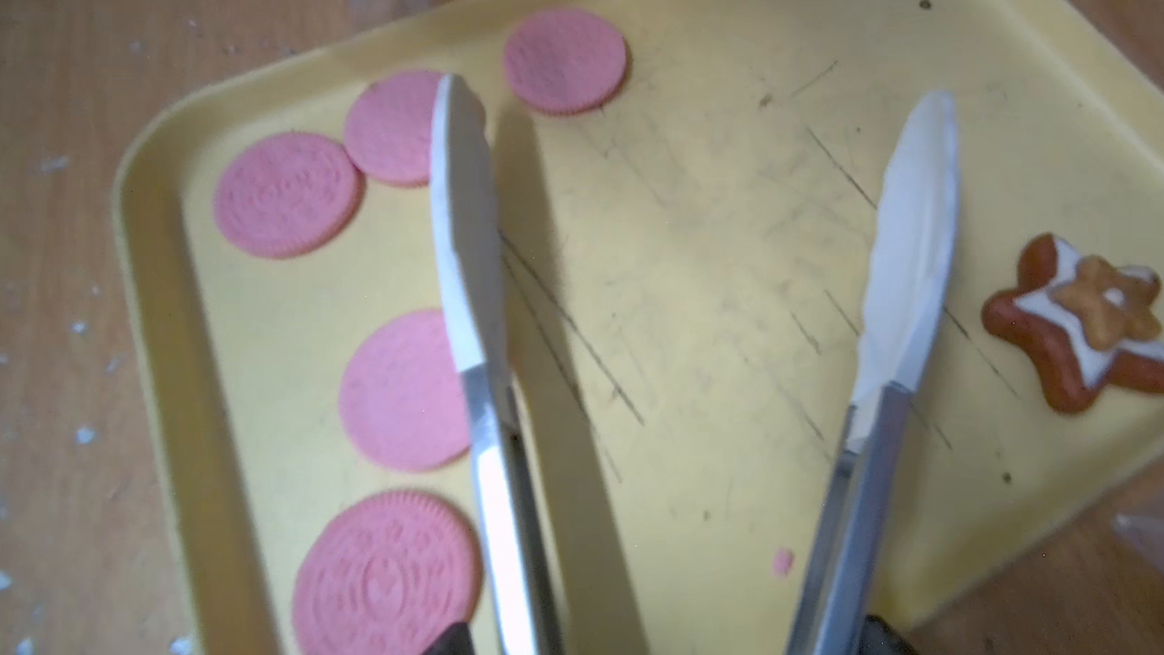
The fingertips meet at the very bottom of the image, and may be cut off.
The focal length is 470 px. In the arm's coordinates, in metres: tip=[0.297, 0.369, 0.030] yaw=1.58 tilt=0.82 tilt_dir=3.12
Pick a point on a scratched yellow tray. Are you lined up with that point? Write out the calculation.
Scratched yellow tray: at (698, 184)
Spot straight below the gripper: (652, 632)
Error right in the picture ≈ 0.014 m
Error up in the picture ≈ 0.124 m
Picture right, in the arm's axes = (cos(yaw), sin(yaw)) = (cos(1.58), sin(1.58)) = (-0.009, 1.000)
Picture up, in the arm's axes = (-sin(yaw), cos(yaw)) = (-1.000, -0.009)
Move = error right × picture right + error up × picture up = 0.014 × (-0.009, 1.000) + 0.124 × (-1.000, -0.009) = (-0.124, 0.013) m
Goal = tip + move = (0.297, 0.369) + (-0.124, 0.013) = (0.173, 0.382) m
Length of the move = √((-0.124)² + 0.013²) = 0.125 m
Lined up (within 0.02 m)? 0.125 ≥ 0.02, so no
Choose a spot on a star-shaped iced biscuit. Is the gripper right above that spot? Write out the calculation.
Star-shaped iced biscuit: at (1089, 319)
Spot straight below the gripper: (652, 632)
Error right in the picture ≈ 0.119 m
Error up in the picture ≈ 0.074 m
Picture right, in the arm's axes = (cos(yaw), sin(yaw)) = (cos(1.58), sin(1.58)) = (-0.009, 1.000)
Picture up, in the arm's axes = (-sin(yaw), cos(yaw)) = (-1.000, -0.009)
Move = error right × picture right + error up × picture up = 0.119 × (-0.009, 1.000) + 0.074 × (-1.000, -0.009) = (-0.075, 0.118) m
Goal = tip + move = (0.297, 0.369) + (-0.075, 0.118) = (0.222, 0.487) m
Length of the move = √((-0.075)² + 0.118²) = 0.140 m
Lined up (within 0.02 m)? 0.140 ≥ 0.02, so no
